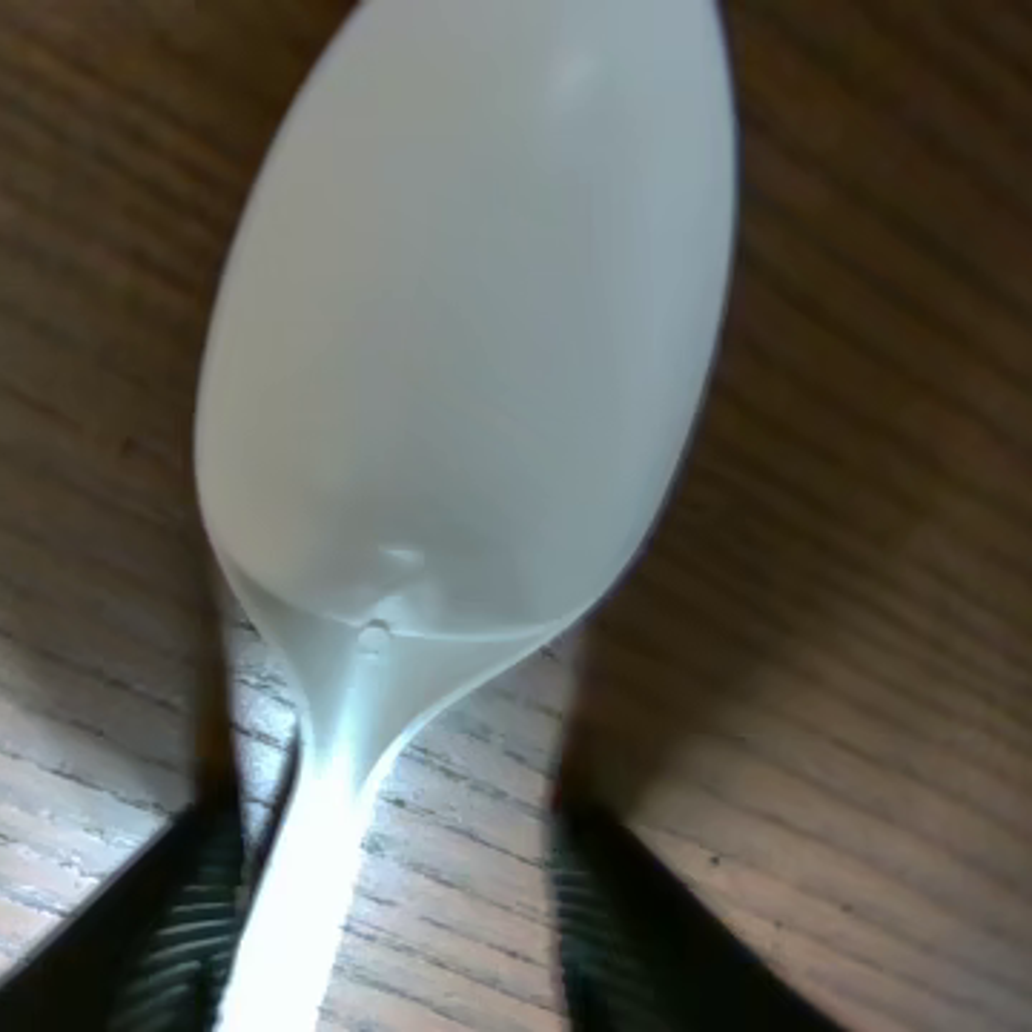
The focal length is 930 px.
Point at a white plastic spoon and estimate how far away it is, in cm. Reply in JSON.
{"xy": [471, 311], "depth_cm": 6.8}
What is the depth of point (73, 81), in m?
0.065
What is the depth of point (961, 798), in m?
0.098
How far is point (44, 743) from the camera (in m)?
0.090
